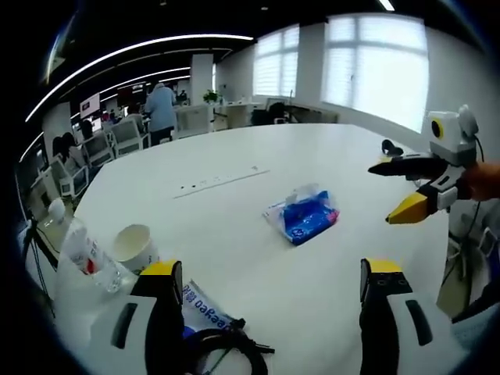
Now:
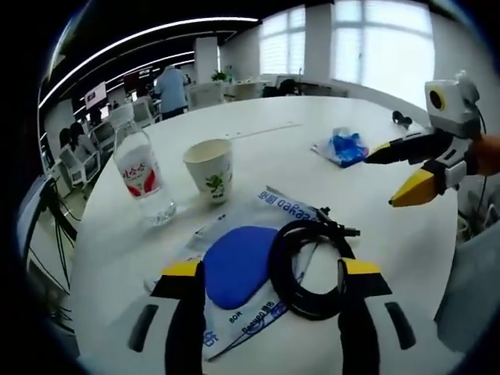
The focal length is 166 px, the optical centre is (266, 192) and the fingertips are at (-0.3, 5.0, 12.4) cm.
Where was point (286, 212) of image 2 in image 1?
[202, 314]
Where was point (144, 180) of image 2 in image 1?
[85, 266]
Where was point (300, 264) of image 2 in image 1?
[207, 364]
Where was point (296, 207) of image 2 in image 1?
[211, 312]
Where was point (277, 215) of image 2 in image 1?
[195, 314]
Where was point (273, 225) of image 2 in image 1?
[192, 324]
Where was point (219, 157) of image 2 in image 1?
[138, 255]
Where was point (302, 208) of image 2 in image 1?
[217, 314]
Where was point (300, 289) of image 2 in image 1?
out of view
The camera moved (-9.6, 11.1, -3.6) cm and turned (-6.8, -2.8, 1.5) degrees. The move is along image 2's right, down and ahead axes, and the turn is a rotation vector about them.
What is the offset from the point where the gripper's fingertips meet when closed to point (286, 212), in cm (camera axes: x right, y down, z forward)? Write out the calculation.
Match in image 1: (202, 314)
Lens distortion: too large to triangulate
Estimated depth ≈ 21.5 cm
Right of the camera = (x - centre x) * depth / focal length = (286 - 266) * 21.5 / 166 = 2.6 cm
Down from the camera = (y - centre y) * depth / focal length = (212 - 192) * 21.5 / 166 = 2.6 cm
Offset = (right, down, depth) - fingertips = (2.6, 2.6, 21.5) - (-0.3, 5.0, 12.4) = (2.9, -2.4, 9.1) cm
Between the fingers? no
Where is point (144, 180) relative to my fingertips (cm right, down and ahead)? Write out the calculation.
Match in image 1: (85, 266)
Lens distortion: too large to triangulate
Estimated depth ≈ 16.2 cm
Right of the camera ≈ -15.0 cm
Down from the camera ≈ -1.6 cm
Offset = (right, down, depth) - fingertips = (-15.0, -1.6, 16.2) - (-0.3, 5.0, 12.4) = (-14.7, -6.6, 3.8) cm
Between the fingers? no
